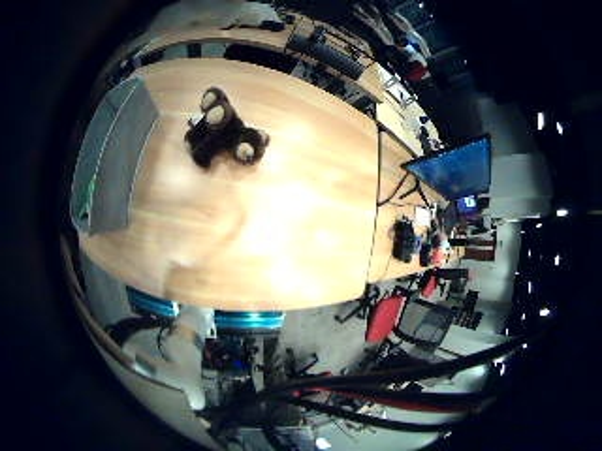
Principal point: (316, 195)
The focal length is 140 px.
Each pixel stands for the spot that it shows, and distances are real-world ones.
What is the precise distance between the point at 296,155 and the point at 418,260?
3.244ft

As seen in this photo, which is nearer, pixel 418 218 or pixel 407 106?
pixel 418 218

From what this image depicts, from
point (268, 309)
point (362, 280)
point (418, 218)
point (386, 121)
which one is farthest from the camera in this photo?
point (418, 218)

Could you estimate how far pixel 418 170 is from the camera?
49.8 centimetres

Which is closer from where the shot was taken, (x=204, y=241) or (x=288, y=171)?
(x=204, y=241)

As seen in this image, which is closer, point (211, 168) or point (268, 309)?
point (211, 168)

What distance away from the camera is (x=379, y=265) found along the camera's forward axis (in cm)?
57.8

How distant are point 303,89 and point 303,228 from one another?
0.475m

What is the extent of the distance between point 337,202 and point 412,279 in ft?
7.673

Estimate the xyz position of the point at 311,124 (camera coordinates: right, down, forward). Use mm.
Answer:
(-10, -263, 409)

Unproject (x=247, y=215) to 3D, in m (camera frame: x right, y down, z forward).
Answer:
(-0.160, 0.019, 0.317)

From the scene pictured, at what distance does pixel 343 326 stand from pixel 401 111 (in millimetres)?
2165

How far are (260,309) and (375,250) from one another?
0.490 metres

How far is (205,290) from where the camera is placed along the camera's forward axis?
10.00 inches

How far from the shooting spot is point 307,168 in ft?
1.296

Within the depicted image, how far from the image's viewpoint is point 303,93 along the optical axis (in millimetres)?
403

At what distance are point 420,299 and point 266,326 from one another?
1309mm

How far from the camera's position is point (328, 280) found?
0.405 metres

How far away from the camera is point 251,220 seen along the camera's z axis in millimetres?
320

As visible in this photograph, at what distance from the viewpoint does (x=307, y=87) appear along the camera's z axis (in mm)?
410

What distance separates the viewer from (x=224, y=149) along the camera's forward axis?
0.960 ft

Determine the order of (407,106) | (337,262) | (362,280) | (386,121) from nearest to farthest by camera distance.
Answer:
(337,262) → (362,280) → (386,121) → (407,106)

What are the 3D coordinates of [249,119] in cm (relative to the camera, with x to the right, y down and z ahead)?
(-17.8, -24.0, 32.3)
